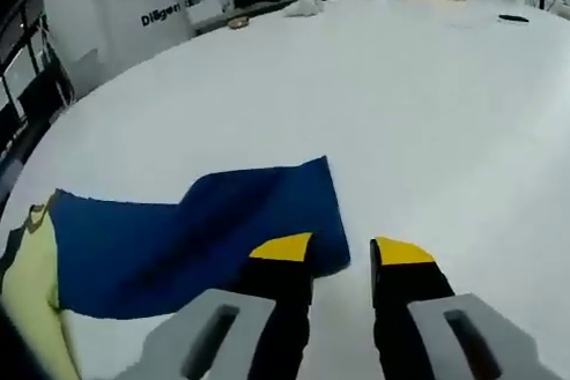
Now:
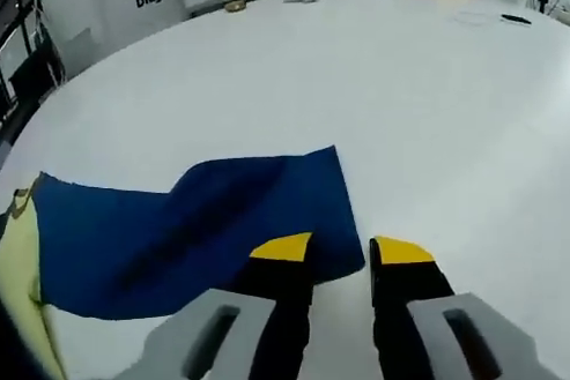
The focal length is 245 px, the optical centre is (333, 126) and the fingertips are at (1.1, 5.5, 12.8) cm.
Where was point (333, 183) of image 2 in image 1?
[325, 189]
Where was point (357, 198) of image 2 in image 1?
[348, 201]
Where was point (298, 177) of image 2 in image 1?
[293, 185]
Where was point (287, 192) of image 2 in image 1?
[284, 200]
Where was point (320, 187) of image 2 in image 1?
[314, 194]
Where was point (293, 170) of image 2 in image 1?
[288, 179]
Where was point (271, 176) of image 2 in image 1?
[269, 185]
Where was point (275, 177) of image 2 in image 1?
[273, 186]
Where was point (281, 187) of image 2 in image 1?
[278, 195]
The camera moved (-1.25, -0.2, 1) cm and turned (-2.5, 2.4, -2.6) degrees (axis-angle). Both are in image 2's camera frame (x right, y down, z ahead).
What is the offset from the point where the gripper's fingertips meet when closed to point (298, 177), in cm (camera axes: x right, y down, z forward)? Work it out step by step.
Match in image 1: (293, 185)
Lens distortion: small
Without the rotation = (293, 185) rotated by (2.5, -2.4, 2.6) degrees = (280, 172)
Disparity in x = 280 - 298 = -18 px
Pixels from centre = 280 - 333 = -53 px
Depth = (focal length * move right - pixels from centre * move ahead) / disparity = (245 * (-1.25) - (-53) * 1) / (-18) = (-306.25 - (-53)) / (-18) = -253.25 / (-18) = 14.1 cm
Right of the camera = (x - centre x) * depth / focal length = (298 - 333) * 14.1 / 245 = -2.0 cm
Down from the camera = (y - centre y) * depth / focal length = (177 - 126) * 14.1 / 245 = 2.9 cm
From the fingertips = (right, down, depth) - fingertips = (-2.0, 2.9, 14.1) - (1.1, 5.5, 12.8) = (-3.1, -2.6, 1.3) cm
Would the fingertips close on that exact spot? no
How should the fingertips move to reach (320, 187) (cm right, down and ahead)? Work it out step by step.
Match in image 1: (314, 194)
Lens distortion: small
Without the rotation = (314, 194) rotated by (2.5, -2.4, 2.6) degrees = (301, 182)
Disparity in x = 301 - 320 = -19 px
Pixels from centre = 301 - 333 = -32 px
Depth = (focal length * move right - pixels from centre * move ahead) / disparity = (245 * (-1.25) - (-32) * 1) / (-19) = (-306.25 - (-32)) / (-19) = -274.25 / (-19) = 14.4 cm
Right of the camera = (x - centre x) * depth / focal length = (320 - 333) * 14.4 / 245 = -0.8 cm
Down from the camera = (y - centre y) * depth / focal length = (187 - 126) * 14.4 / 245 = 3.6 cm
From the fingertips = (right, down, depth) - fingertips = (-0.8, 3.6, 14.4) - (1.1, 5.5, 12.8) = (-1.9, -1.9, 1.6) cm
Would the fingertips close on that exact spot? no
